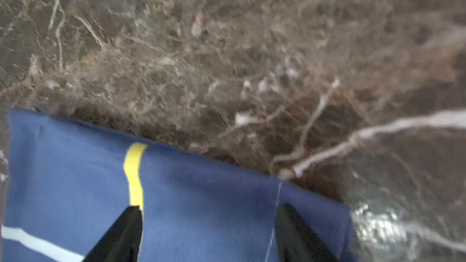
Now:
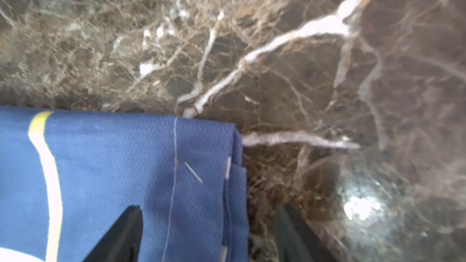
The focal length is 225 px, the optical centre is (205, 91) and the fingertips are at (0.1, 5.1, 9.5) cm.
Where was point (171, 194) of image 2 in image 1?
[265, 254]
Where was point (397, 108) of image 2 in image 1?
out of view
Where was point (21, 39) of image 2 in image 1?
[109, 61]
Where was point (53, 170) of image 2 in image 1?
[139, 202]
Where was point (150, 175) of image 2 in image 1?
[246, 233]
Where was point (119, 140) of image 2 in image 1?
[216, 191]
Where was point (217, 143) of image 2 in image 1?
[331, 225]
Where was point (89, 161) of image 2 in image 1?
[179, 203]
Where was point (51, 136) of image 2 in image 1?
[146, 173]
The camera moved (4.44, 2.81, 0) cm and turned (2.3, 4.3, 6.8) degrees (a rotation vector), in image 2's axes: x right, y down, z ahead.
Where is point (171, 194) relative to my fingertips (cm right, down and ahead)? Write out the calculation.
In image 1: (265, 254)
Lens distortion: small
With the camera's turn undone = (265, 254) rotated by (-2.3, -4.3, -6.8) degrees = (268, 257)
Parallax in x = 268 − 171 = 97 px
Pixels from centre = 268 − 205 = 63 px
Depth = (focal length × move right − pixels from centre × move ahead) / parallax = (225 × 4.44 − 63 × 0) / 97 = (999 − 0) / 97 = 999 / 97 = 10.3 cm
Right of the camera ≈ -1.6 cm
Down from the camera ≈ 4.4 cm
From the fingertips = (right, down, depth) − fingertips = (-1.6, 4.4, 10.3) − (0.1, 5.1, 9.5) = (-1.7, -0.7, 0.8) cm
Is that point where the fingertips would close? maybe
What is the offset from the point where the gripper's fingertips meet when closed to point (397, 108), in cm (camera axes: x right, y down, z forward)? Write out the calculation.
In image 1: out of view, so can't triangulate
Estimated depth ≈ 8.7 cm
Right of the camera = (x − centre x) × depth / focal length = (397 − 205) × 8.7 / 225 = 7.4 cm
Down from the camera = (y − centre y) × depth / focal length = (108 − 91) × 8.7 / 225 = 0.7 cm
From the fingertips = (right, down, depth) − fingertips = (7.4, 0.7, 8.7) − (0.1, 5.1, 9.5) = (7.3, -4.4, -0.8) cm
Is that point where the fingertips would close? no
